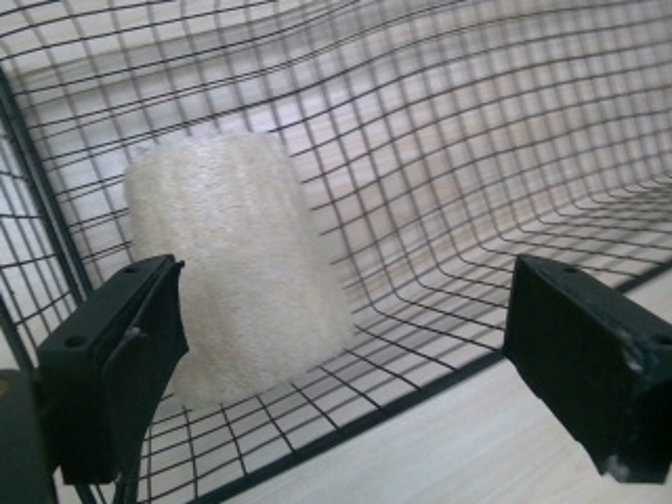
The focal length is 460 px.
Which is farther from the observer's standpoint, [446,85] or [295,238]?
[446,85]

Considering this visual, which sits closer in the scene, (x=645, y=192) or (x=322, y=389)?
(x=322, y=389)

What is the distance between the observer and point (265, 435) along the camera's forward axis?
0.199m

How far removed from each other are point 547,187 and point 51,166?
23.7 cm

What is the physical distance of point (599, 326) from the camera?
74mm

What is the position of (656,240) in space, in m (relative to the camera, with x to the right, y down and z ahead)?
(0.189, -0.007, 0.284)

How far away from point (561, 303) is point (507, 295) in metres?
0.171

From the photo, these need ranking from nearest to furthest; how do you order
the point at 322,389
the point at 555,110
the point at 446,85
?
the point at 322,389
the point at 446,85
the point at 555,110

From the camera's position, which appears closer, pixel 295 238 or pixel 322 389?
pixel 295 238

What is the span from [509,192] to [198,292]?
17.8 cm

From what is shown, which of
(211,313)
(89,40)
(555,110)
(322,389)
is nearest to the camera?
(211,313)

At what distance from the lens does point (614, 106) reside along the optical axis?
26.9 cm

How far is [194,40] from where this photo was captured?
182 mm

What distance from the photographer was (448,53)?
22.9 cm

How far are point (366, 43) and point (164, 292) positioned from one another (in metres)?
0.171

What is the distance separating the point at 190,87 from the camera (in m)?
0.183

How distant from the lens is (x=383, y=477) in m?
0.221

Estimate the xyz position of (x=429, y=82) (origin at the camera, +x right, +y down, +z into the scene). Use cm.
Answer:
(4.5, -8.2, 22.5)

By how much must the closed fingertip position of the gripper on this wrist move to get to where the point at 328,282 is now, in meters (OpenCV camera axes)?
(-0.003, 0.002, 0.030)

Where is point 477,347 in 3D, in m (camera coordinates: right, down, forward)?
(0.072, 0.049, 0.239)

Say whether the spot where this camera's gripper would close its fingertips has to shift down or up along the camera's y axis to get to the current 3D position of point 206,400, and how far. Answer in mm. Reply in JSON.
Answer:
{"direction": "down", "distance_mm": 36}

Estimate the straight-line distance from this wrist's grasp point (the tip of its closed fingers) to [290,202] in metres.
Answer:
0.039

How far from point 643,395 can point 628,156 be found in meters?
0.254

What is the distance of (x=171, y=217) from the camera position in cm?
12.8

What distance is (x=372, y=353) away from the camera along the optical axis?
0.713 ft

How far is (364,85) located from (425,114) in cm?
3.4

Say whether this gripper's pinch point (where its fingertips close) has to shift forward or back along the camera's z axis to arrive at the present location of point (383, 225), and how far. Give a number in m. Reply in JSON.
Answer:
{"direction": "forward", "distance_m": 0.103}
